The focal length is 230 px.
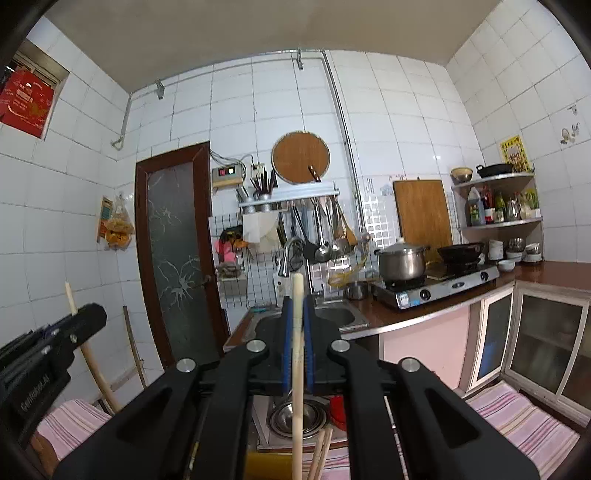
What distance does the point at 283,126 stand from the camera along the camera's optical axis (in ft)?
4.589

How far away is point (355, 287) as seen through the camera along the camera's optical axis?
1276mm

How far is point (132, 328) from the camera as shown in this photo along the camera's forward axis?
4.475 feet

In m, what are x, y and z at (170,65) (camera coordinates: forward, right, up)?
(1.222, -1.030, 1.446)

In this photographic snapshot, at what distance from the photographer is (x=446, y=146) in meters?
1.422

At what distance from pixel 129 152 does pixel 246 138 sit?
3.360 feet

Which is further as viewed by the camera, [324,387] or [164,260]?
[164,260]

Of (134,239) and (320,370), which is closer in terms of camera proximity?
(320,370)

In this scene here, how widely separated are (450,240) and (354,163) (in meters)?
0.882

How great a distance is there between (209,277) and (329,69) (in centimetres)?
177.2

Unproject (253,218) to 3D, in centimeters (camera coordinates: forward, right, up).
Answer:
(123.3, -23.4, 13.1)

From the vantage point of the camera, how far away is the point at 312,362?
0.231ft

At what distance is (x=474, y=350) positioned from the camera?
2.707ft

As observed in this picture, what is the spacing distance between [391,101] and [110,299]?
2.606 meters

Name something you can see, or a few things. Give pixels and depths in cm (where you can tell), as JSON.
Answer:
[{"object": "pink striped cloth", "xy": [516, 421]}, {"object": "steel pot", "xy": [402, 262], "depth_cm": 98.2}, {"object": "yellow holder", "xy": [265, 465]}]

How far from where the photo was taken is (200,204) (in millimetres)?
1384

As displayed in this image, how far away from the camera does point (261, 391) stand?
2.45 inches

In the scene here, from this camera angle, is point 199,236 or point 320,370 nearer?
point 320,370
